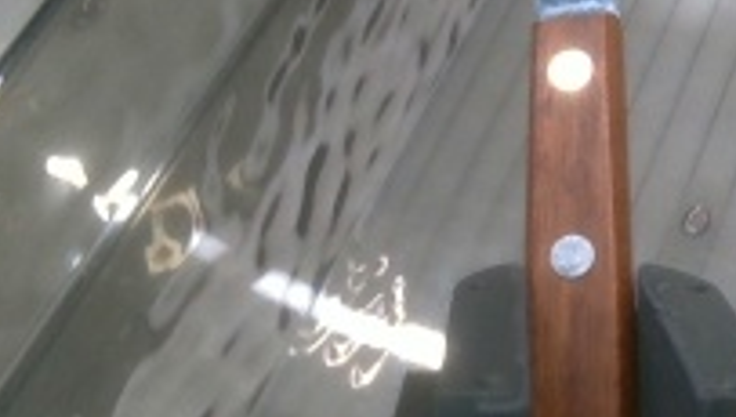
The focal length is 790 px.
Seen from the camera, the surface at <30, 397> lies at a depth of 11.0 cm.
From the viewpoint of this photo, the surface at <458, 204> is 19.3 cm away.
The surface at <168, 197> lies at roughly 12.3 cm from the camera.
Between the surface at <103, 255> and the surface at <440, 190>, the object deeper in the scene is the surface at <440, 190>.
